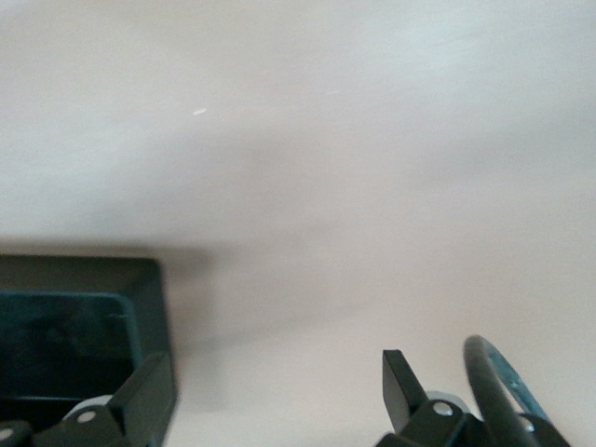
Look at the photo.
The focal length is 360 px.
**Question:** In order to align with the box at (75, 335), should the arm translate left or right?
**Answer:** I'd say left.

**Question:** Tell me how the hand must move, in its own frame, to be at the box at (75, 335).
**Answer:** It's 25.9cm to the left, 10.5cm down and 26.1cm forward.

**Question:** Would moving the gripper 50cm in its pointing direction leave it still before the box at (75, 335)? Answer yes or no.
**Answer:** No.

